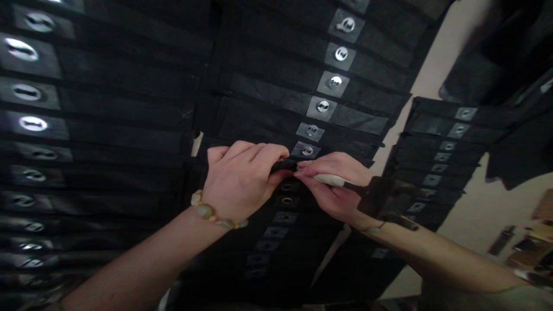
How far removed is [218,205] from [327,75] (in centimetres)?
24.2

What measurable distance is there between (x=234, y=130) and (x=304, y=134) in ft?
0.32

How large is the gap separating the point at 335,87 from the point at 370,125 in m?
0.10

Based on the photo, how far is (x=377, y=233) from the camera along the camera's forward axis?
155 millimetres

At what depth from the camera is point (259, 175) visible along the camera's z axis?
0.442 ft

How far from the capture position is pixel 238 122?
17.2 centimetres

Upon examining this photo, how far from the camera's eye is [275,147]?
5.67 inches

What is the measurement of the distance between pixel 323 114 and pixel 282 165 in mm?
111

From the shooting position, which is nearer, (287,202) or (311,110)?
(311,110)

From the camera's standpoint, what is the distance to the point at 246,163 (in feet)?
0.46

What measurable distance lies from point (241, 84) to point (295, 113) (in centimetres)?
7.9

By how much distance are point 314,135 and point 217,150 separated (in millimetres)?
134

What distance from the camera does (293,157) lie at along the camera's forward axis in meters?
0.20

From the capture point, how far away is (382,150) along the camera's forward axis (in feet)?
0.78

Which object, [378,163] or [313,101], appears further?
[378,163]

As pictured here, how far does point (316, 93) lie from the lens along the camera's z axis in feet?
0.59

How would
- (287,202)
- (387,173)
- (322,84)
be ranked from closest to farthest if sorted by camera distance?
(322,84), (287,202), (387,173)

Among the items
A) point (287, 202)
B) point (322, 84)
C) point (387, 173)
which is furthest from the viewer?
point (387, 173)

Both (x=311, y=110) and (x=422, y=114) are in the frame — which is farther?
(x=422, y=114)

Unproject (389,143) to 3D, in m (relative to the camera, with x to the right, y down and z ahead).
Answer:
(0.206, -0.030, 0.237)

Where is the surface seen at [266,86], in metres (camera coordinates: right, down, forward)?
(-0.005, -0.111, 0.166)

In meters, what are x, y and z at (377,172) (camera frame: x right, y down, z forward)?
(0.196, 0.041, 0.250)

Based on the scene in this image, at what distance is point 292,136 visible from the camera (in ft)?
0.64
